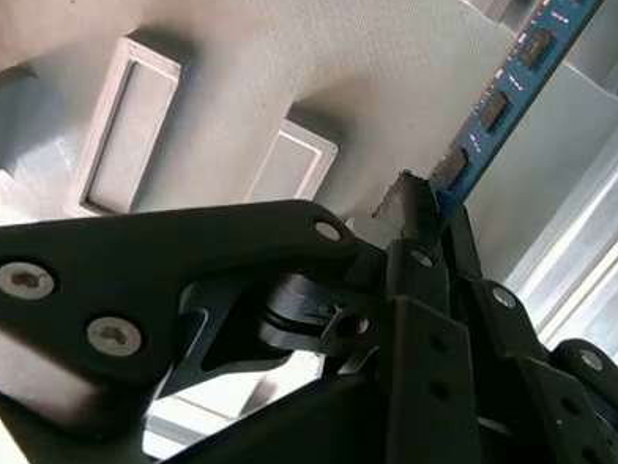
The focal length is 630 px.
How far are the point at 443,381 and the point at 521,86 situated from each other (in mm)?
86

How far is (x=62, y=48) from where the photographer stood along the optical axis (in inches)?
7.39

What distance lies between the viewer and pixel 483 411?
10.2 cm

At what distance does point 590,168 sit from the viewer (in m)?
0.194

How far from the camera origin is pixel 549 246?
0.208m

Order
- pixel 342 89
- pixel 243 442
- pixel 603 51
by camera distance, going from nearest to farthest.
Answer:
pixel 243 442, pixel 603 51, pixel 342 89

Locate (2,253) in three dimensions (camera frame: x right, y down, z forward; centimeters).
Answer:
(-3.9, 0.3, 8.4)

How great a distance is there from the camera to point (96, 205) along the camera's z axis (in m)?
0.199

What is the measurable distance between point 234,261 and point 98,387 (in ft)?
0.109

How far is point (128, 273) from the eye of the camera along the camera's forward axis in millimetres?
89

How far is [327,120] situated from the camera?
18.9 cm

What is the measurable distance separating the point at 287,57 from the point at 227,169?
4.0cm

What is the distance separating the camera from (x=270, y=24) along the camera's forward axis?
0.585ft

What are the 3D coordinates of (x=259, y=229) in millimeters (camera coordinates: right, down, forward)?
(-8, 0, 110)

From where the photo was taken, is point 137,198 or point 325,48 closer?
point 325,48

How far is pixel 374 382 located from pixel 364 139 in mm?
113

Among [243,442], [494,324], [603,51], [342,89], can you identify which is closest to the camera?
[243,442]

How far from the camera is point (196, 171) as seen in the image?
0.656 feet

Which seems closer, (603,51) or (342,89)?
(603,51)

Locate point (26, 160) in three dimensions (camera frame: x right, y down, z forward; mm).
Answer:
(-87, -22, 205)

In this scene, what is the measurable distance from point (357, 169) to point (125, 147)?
6.8 centimetres

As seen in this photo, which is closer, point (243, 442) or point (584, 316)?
point (243, 442)
